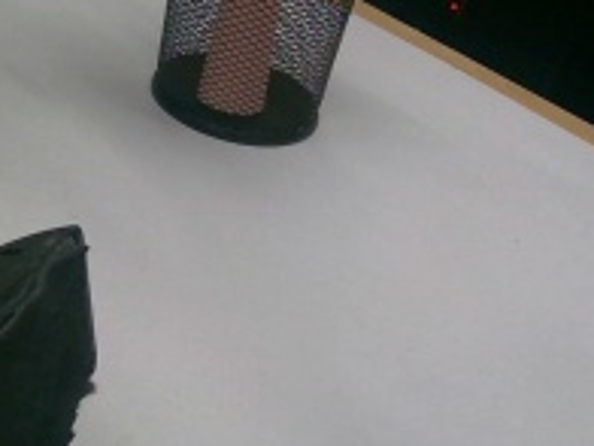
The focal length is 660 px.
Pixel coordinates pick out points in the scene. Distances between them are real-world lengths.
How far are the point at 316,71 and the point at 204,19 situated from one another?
5.4 centimetres

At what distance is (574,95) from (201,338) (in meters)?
1.670

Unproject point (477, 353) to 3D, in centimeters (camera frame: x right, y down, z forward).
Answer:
(6.2, 4.5, 22.5)

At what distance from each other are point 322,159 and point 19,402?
245 mm

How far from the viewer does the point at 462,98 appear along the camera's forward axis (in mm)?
420

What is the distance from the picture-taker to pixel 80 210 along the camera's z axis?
0.232 m

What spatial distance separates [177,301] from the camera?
210 mm

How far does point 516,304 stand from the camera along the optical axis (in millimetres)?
254

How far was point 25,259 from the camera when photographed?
7.9cm

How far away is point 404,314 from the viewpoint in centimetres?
23.3

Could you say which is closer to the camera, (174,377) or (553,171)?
(174,377)

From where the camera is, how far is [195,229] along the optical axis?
24.0 cm

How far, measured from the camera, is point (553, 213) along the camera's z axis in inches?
12.76

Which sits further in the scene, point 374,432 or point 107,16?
point 107,16

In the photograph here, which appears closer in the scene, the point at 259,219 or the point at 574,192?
the point at 259,219

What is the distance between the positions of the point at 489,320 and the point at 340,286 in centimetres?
5.8

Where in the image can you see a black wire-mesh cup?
[262, 13]

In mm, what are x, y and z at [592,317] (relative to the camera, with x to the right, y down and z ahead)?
(119, 38, 261)
